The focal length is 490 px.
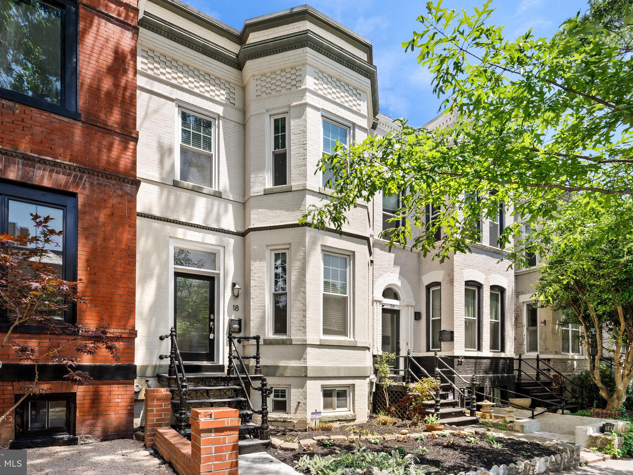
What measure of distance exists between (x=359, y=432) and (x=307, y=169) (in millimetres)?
5492

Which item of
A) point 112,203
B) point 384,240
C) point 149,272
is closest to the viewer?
point 112,203

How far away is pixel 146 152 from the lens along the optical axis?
9.84m

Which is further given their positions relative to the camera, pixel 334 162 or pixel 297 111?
pixel 297 111

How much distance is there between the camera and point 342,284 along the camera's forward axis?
11.2 metres

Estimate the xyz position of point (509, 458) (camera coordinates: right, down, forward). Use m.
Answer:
(3.20, 3.66, 8.24)

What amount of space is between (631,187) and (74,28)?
9.19 metres

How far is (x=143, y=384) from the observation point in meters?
8.99

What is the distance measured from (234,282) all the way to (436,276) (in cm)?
650

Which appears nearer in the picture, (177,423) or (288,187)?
(177,423)

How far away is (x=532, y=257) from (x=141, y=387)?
14.1m

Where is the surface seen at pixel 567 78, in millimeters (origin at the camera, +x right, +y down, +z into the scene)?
(2921, -1850, 5801)

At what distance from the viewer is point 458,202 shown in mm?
8250

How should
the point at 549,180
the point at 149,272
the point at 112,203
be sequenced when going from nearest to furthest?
the point at 549,180
the point at 112,203
the point at 149,272

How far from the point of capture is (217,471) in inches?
199

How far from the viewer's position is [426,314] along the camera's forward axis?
48.1 ft

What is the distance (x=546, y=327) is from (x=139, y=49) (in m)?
15.0

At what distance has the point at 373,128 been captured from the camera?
46.4ft

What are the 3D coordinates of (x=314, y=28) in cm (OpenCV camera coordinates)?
(-4, -479, 1124)

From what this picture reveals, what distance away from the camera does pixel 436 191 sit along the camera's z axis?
28.0 feet

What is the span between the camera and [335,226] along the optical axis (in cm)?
958

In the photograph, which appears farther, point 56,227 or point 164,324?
point 164,324

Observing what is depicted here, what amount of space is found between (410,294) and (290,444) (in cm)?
762
